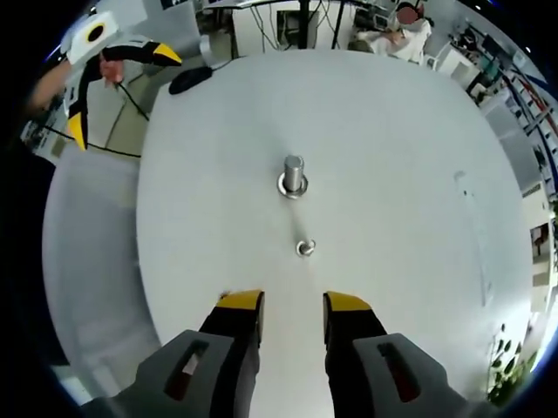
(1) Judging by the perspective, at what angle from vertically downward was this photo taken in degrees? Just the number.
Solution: 17
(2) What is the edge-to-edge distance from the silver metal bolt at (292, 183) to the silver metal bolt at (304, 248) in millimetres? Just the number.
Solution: 49
